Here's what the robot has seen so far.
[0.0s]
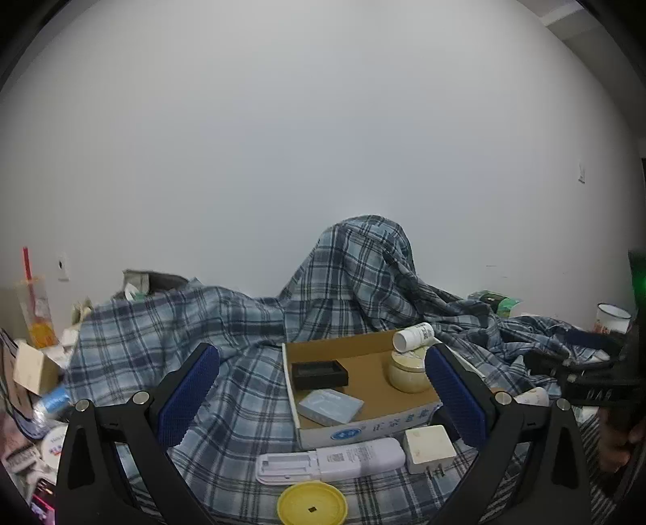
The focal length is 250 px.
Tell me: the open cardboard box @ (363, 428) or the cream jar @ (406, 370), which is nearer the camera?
open cardboard box
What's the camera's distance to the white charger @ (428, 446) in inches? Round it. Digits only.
7
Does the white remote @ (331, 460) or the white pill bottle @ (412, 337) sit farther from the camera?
white pill bottle
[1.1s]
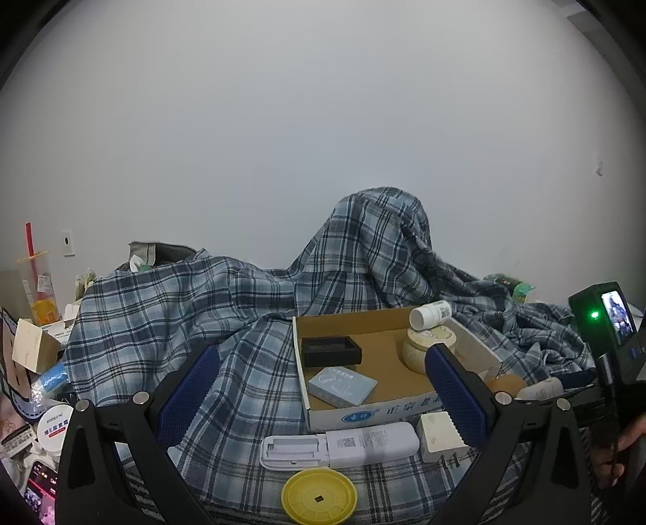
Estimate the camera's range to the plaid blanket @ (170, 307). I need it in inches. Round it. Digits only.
13
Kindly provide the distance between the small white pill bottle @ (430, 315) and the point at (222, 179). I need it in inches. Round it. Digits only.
19
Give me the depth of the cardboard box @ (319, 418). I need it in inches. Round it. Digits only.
8
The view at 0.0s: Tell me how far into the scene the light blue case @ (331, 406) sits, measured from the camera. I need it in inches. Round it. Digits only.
10
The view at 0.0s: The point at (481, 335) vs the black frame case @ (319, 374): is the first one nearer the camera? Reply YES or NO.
NO
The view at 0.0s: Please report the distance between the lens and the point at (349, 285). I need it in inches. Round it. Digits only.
17
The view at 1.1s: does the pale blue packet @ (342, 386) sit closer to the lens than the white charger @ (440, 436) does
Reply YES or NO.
NO
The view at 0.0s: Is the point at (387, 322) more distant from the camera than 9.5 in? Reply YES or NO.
YES
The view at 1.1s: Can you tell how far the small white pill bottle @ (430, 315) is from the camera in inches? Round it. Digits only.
11
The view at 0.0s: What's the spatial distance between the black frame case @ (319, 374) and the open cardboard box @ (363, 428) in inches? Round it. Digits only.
4
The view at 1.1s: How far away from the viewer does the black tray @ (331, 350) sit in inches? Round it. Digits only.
11
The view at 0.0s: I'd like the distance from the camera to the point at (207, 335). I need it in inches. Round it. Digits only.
15
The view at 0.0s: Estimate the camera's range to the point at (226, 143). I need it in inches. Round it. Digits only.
19
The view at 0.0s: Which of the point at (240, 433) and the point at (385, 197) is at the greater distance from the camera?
point at (385, 197)
